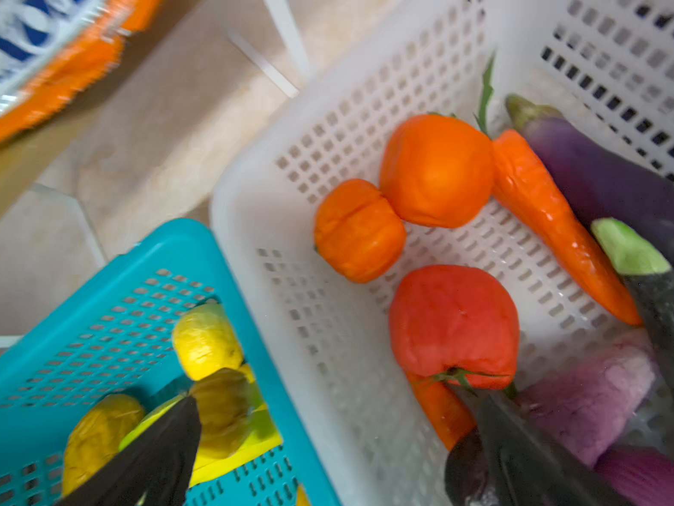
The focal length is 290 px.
The horizontal offset in the image from the tool tip to the carrot located at x=452, y=420 is 7.4 cm right.
The lateral correction needed for the white basket located at x=649, y=72 is to the right.
The end effector reaches the purple eggplant located at x=606, y=186 with its fingertips after moving 16.3 cm right, 3.9 cm up and 10.6 cm forward.
Aligning the fingers with the white basket located at x=649, y=72, as seen in the wrist camera, takes a vertical move of 9.5 cm up.
